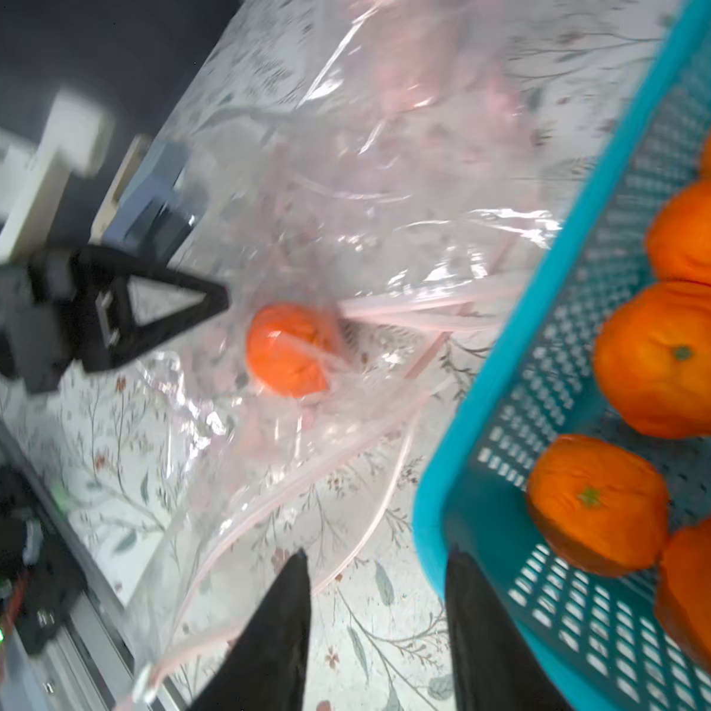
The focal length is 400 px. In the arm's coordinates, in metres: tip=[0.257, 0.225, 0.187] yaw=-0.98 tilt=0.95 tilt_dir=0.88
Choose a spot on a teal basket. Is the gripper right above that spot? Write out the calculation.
Teal basket: pixel (588, 620)
Spot straight below the gripper: (492, 558)
Error right in the picture: about 0.047 m
Error up in the picture: about -0.020 m
Picture right, in the arm's axes = (cos(yaw), sin(yaw)) = (cos(-0.98), sin(-0.98)) = (0.557, -0.830)
Picture up, in the arm's axes = (-sin(yaw), cos(yaw)) = (0.830, 0.557)
Move = error right * picture right + error up * picture up = 0.047 * (0.557, -0.830) + (-0.020) * (0.830, 0.557) = (0.010, -0.050) m
Goal = tip + move = (0.257, 0.225) + (0.010, -0.050) = (0.267, 0.175) m
Length of the move = sqrt(0.010^2 + (-0.050)^2) = 0.051 m
Lined up (within 0.02 m)? 0.051 >= 0.02, so no
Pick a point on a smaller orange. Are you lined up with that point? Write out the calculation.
Smaller orange: pixel (596, 490)
Spot straight below the gripper: (492, 558)
Error right in the picture: about 0.060 m
Error up in the picture: about 0.030 m
Picture right, in the arm's axes = (cos(yaw), sin(yaw)) = (cos(-0.98), sin(-0.98)) = (0.557, -0.830)
Picture up, in the arm's axes = (-sin(yaw), cos(yaw)) = (0.830, 0.557)
Move = error right * picture right + error up * picture up = 0.060 * (0.557, -0.830) + 0.030 * (0.830, 0.557) = (0.058, -0.033) m
Goal = tip + move = (0.257, 0.225) + (0.058, -0.033) = (0.315, 0.192) m
Length of the move = sqrt(0.058^2 + (-0.033)^2) = 0.067 m
Lined up (within 0.02 m)? 0.067 >= 0.02, so no
